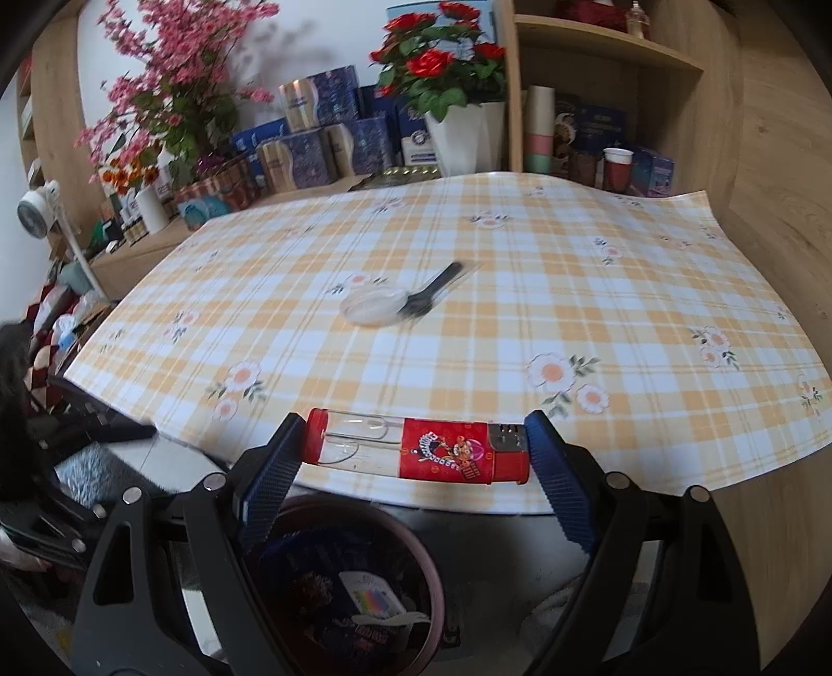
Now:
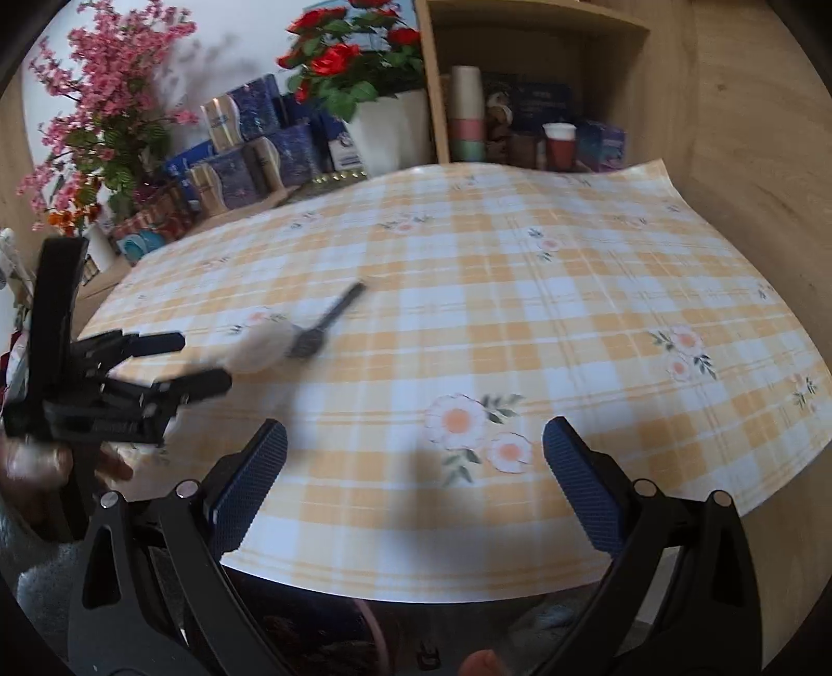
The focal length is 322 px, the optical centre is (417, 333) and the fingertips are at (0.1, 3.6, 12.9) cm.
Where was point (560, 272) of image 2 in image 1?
[621, 274]
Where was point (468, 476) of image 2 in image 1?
[563, 412]
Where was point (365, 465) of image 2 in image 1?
[480, 401]
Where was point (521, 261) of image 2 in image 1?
[590, 262]
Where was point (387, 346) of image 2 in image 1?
[490, 312]
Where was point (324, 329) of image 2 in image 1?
[431, 294]
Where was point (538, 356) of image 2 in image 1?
[608, 333]
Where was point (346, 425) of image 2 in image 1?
[461, 370]
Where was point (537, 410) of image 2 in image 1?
[610, 370]
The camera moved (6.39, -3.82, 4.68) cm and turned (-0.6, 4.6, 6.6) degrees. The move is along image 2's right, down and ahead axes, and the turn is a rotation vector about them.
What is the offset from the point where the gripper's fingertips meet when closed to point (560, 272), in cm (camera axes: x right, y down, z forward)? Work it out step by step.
Match in image 1: (621, 274)
Lens distortion: too large to triangulate
Depth by eye ~ 28.7 cm
Right of the camera ~ 14.0 cm
Down from the camera ~ -5.9 cm
Offset = (right, down, depth) - fingertips = (14.0, -5.9, 28.7) - (0.1, 3.6, 12.9) = (13.9, -9.5, 15.8) cm
Is that point where the fingertips would close? no
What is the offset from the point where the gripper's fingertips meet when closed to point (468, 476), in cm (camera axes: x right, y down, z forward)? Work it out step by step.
Match in image 1: (563, 412)
Lens distortion: small
Corrected for the turn = (563, 412) rotated by (0.6, -4.6, -6.6) degrees = (540, 391)
Shift in y = 391 - 476 = -85 px
Pixels from centre = 391 - 333 = 58 px
Depth = (focal length * move down - pixels from centre * move ahead) / shift = (322 * (-3.82) - 58 * 4.68) / (-85) = (-1230.04 - 271.44) / (-85) = -1501.48 / (-85) = 17.7 cm
Right of the camera ~ 3.0 cm
Down from the camera ~ 8.5 cm
Offset = (right, down, depth) - fingertips = (3.0, 8.5, 17.7) - (0.1, 3.6, 12.9) = (2.9, 4.9, 4.8) cm
Is that point where the fingertips would close? no
